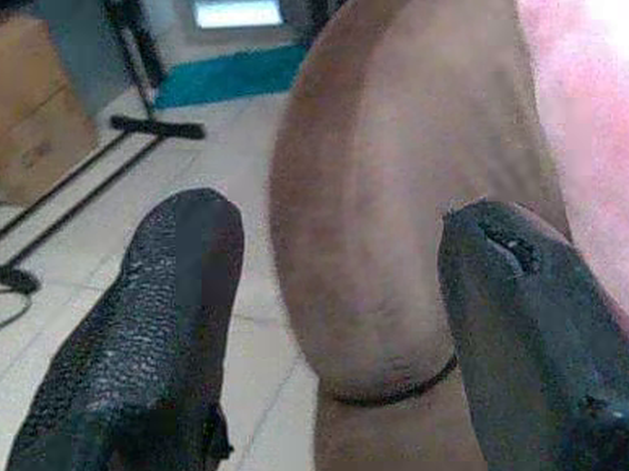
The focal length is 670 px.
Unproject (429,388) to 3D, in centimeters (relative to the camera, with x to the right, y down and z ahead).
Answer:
(11.1, 14.6, 66.2)

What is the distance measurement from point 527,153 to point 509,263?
64.3 cm

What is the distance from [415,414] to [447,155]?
0.245 m

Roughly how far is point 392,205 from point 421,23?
0.610 ft

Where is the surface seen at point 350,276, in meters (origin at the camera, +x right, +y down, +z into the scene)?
(0.031, 0.034, 0.572)

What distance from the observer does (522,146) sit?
0.679 m

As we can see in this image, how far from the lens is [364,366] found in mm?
612

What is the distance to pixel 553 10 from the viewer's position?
347 mm

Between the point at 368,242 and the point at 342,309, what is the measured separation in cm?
6.2

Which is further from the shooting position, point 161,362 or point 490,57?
point 490,57

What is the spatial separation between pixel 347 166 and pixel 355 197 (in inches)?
1.09

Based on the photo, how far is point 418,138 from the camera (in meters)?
0.606

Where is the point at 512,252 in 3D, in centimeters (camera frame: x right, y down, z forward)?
(2.3, 0.2, 7.9)

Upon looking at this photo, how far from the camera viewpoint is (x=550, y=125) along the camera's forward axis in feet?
1.218

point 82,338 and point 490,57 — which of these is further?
point 490,57

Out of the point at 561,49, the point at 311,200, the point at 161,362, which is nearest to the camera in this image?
the point at 161,362

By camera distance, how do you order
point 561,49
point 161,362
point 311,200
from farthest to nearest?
point 311,200 > point 561,49 > point 161,362

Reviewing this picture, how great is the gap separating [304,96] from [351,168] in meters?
0.089

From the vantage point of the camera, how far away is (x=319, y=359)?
2.025ft

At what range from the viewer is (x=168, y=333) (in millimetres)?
65

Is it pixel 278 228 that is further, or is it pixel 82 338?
pixel 278 228

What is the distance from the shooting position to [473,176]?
2.138 feet

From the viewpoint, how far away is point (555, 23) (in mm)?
347
